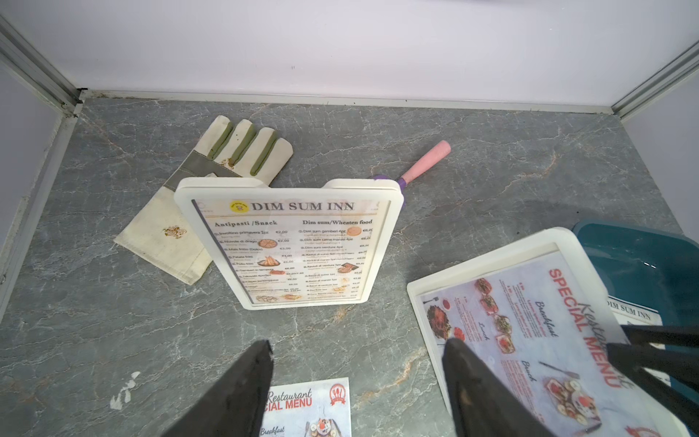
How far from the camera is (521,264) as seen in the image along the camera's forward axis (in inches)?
9.06

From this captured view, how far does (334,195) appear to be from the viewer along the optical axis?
0.607ft

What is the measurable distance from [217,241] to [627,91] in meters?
0.899

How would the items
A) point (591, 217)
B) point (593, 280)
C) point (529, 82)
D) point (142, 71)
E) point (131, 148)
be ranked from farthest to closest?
point (529, 82) → point (591, 217) → point (142, 71) → point (131, 148) → point (593, 280)

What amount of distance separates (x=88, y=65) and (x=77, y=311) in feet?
1.253

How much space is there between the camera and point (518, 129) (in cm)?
53.6

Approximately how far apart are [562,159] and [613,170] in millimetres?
120

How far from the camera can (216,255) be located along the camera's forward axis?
228 mm

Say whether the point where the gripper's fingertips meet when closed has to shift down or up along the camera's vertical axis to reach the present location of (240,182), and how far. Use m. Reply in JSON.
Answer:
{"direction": "up", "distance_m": 0.072}

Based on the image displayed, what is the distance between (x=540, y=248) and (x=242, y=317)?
1.149ft

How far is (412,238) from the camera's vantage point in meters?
0.407

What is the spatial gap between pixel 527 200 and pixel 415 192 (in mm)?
222

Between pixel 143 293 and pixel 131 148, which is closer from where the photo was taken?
pixel 143 293

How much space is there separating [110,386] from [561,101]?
0.948m

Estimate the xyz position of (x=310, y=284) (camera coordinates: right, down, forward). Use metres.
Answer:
(-0.050, 0.079, 0.295)

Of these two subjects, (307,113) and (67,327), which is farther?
(307,113)

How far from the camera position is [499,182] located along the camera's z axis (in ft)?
1.557

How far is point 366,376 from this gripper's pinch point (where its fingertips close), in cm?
27.7

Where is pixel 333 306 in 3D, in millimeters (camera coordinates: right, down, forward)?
(-27, 123, 353)

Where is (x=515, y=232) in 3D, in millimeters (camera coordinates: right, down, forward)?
(291, 29, 438)

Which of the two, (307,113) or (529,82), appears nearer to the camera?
(307,113)

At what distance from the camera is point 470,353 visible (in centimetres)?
8.3

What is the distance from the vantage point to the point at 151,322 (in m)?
0.318

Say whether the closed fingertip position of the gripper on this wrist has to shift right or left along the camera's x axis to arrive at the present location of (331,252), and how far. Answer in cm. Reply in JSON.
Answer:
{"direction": "left", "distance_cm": 2.1}

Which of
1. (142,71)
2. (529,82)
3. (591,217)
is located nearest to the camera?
(142,71)

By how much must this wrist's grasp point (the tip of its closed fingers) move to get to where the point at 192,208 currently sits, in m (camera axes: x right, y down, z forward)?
(-0.119, -0.055, 0.086)

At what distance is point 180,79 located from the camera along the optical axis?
450 millimetres
